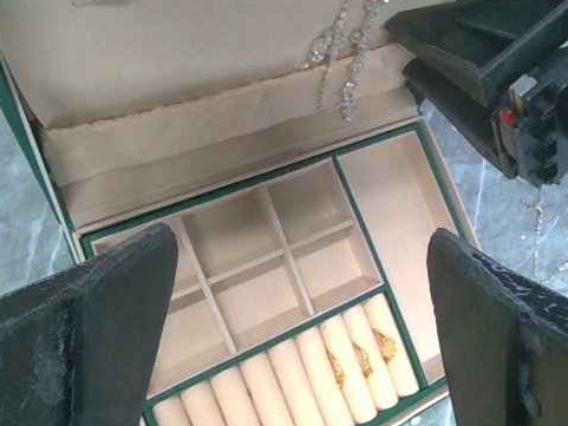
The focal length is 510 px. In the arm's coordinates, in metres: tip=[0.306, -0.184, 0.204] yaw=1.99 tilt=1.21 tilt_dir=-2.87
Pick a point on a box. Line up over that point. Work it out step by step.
Box: pixel (150, 2)
Going straight down, the gripper lands at: (212, 277)
Gap right in the picture ≈ -0.050 m
Gap up in the picture ≈ 0.085 m
Picture right, in the arm's axes = (cos(yaw), sin(yaw)) = (cos(1.99), sin(1.99)) = (-0.407, 0.913)
Picture up, in the arm's axes = (-sin(yaw), cos(yaw)) = (-0.913, -0.407)
Move = gap right · picture right + gap up · picture up = -0.050 · (-0.407, 0.913) + 0.085 · (-0.913, -0.407) = (-0.057, -0.080) m
Target = tip + move = (0.306, -0.184) + (-0.057, -0.080) = (0.249, -0.264) m
Distance to move = √((-0.057)² + (-0.080)²) = 0.098 m
Lined up already (within 0.02 m)? 0.098 ≥ 0.02, so no
